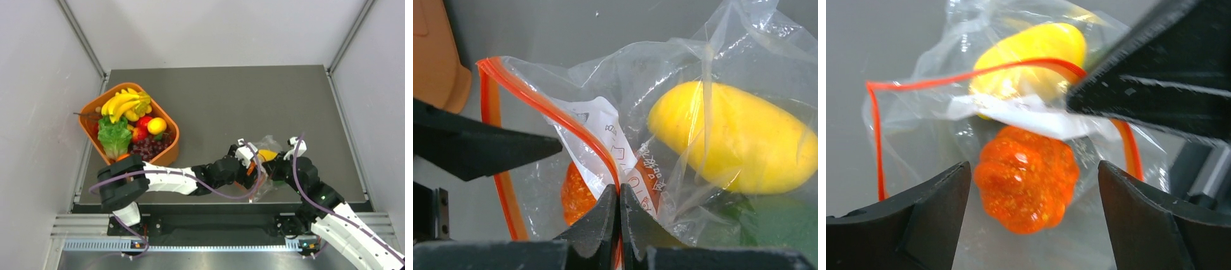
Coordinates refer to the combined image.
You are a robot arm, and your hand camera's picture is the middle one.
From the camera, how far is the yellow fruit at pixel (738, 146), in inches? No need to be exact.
7 in or so.
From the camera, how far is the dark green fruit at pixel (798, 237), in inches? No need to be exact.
7 in or so.
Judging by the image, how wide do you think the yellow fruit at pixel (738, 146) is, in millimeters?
63 mm
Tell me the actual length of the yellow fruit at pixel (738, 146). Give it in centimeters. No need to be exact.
I'd say 11 cm.
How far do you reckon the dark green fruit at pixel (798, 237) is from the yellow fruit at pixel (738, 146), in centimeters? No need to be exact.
Somewhere around 8 cm.
